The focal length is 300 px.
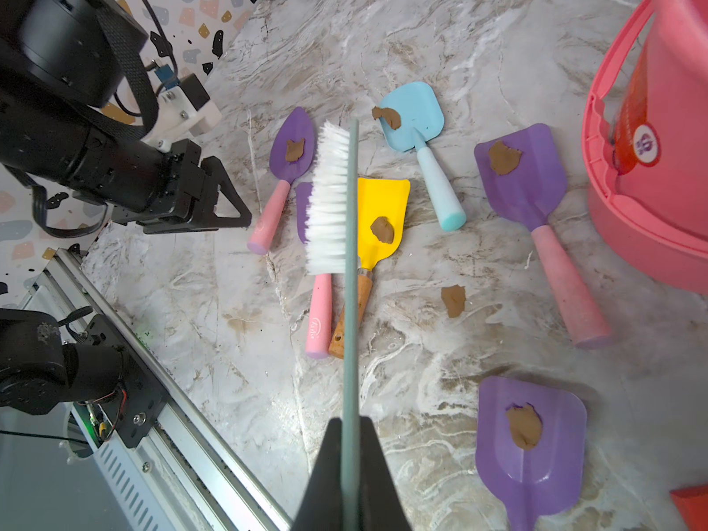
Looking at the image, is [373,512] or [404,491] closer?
[373,512]

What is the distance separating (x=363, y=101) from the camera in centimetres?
41.3

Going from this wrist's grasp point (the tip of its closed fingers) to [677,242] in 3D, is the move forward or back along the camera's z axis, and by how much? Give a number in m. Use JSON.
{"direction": "forward", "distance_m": 0.072}

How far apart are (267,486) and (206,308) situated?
21.0 cm

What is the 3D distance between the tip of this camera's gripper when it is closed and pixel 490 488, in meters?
0.205

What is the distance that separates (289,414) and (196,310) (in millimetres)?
188

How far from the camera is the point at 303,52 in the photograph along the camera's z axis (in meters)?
0.490

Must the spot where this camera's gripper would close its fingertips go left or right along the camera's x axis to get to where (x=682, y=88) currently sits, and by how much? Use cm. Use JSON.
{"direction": "right", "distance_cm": 15.2}

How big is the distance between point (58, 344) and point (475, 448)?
445 mm

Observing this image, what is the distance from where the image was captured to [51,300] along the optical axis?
50.7 cm

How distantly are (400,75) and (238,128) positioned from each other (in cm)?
26.6

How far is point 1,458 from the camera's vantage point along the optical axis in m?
0.427

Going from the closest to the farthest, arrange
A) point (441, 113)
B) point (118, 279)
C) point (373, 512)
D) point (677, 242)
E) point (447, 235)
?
point (373, 512) → point (677, 242) → point (447, 235) → point (441, 113) → point (118, 279)

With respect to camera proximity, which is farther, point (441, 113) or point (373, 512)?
point (441, 113)

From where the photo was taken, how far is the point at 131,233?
0.491 meters

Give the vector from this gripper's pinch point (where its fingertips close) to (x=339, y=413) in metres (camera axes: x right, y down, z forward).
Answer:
(-0.014, 0.086, 0.199)

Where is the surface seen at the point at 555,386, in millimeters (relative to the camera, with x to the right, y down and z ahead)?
(165, 92, 246)

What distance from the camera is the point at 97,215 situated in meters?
0.576

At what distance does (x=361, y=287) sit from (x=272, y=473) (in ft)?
0.637

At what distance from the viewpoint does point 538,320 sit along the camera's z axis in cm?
26.5

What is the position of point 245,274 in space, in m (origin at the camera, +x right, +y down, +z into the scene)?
(-0.142, 0.011, 0.386)

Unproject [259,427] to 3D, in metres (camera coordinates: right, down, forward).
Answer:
(-0.101, 0.161, 0.317)

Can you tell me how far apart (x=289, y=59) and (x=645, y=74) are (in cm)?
48.3

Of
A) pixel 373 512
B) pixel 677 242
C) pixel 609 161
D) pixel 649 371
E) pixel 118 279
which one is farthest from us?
pixel 118 279

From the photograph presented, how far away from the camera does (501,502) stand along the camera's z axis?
0.234 metres

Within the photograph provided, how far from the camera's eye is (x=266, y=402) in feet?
1.060

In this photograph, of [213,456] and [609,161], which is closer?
[609,161]
